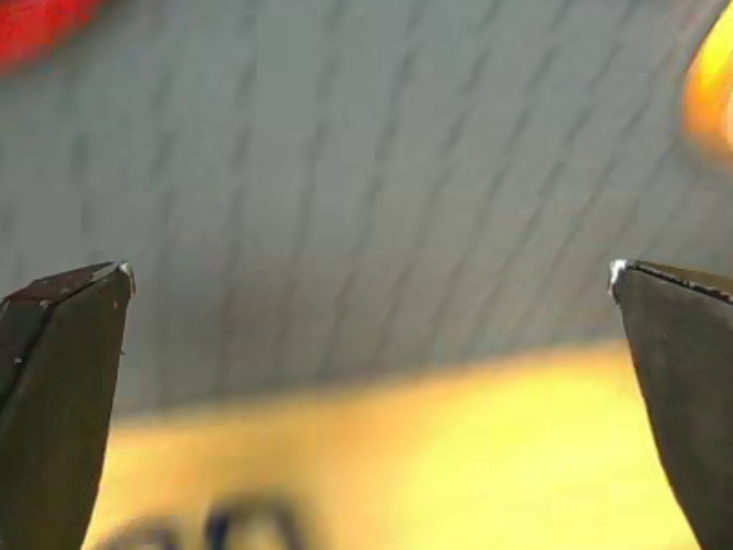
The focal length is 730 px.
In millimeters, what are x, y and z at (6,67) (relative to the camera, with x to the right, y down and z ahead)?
(-92, -53, 176)

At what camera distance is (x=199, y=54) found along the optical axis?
0.625 ft

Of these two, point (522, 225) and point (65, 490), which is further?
point (522, 225)

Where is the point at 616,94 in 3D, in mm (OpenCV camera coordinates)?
(84, -61, 248)

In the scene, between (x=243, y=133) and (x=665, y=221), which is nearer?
(x=243, y=133)

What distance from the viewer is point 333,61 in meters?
0.20

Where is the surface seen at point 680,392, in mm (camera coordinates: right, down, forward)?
(39, 15, 95)

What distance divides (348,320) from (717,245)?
0.17 meters

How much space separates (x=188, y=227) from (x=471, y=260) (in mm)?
118

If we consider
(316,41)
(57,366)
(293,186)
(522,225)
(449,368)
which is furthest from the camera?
(449,368)

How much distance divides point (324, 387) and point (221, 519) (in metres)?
0.08

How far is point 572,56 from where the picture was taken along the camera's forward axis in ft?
0.75

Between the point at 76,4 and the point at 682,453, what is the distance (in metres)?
0.15

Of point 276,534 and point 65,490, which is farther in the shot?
point 276,534

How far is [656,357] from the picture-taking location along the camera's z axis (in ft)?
0.33

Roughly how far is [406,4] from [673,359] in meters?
0.14

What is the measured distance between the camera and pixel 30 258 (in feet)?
0.76

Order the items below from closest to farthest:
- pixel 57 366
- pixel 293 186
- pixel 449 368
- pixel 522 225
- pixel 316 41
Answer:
pixel 57 366, pixel 316 41, pixel 293 186, pixel 522 225, pixel 449 368

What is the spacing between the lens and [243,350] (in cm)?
30.8

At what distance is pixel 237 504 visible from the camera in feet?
0.99

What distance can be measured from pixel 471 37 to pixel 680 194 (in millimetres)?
137

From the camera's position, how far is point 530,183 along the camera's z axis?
27.2 cm

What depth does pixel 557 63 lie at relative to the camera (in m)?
0.23
